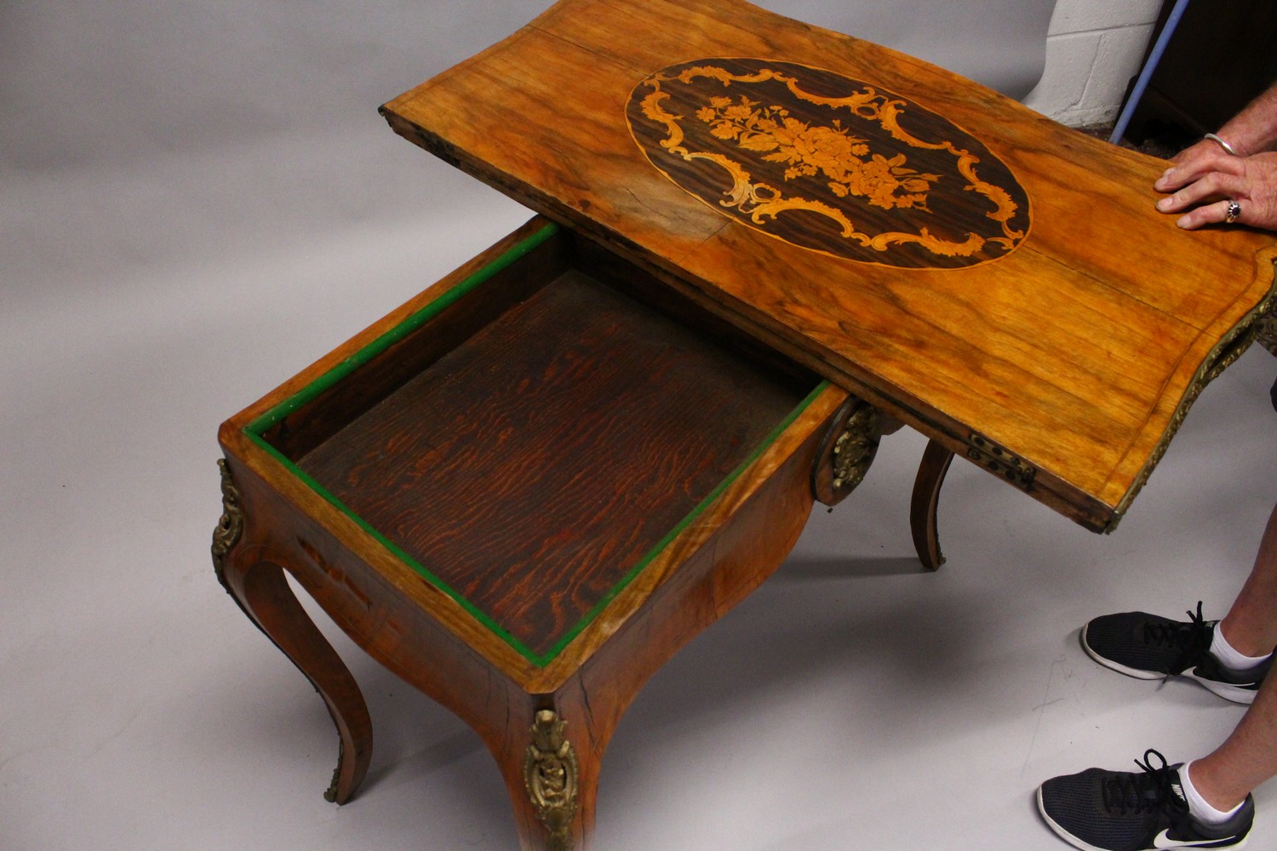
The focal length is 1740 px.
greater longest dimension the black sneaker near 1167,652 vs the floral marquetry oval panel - the floral marquetry oval panel
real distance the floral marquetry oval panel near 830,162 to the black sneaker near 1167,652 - 0.82 m
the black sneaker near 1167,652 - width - 0.11 m
